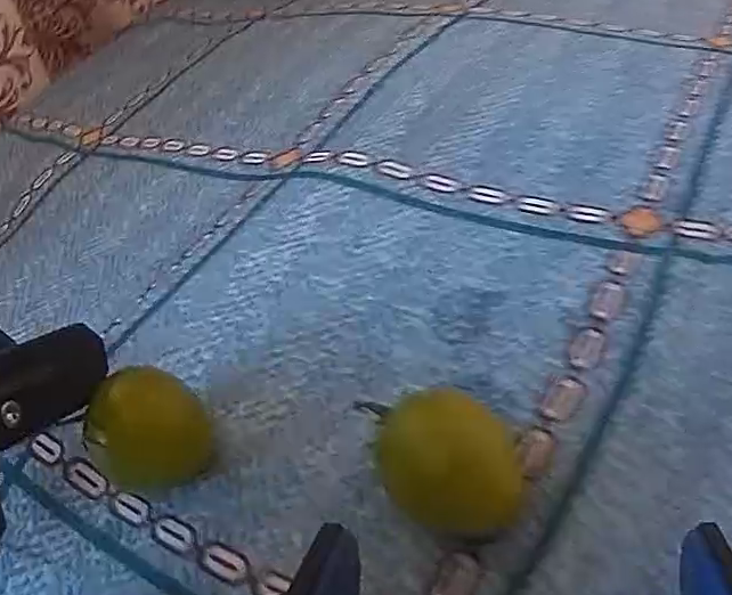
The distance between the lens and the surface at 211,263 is 21.7 cm.
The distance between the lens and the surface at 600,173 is 20.6 cm.
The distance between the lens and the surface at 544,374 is 15.9 cm.
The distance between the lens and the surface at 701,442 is 13.4 cm.
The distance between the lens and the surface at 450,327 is 17.7 cm.
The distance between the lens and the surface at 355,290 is 19.4 cm.
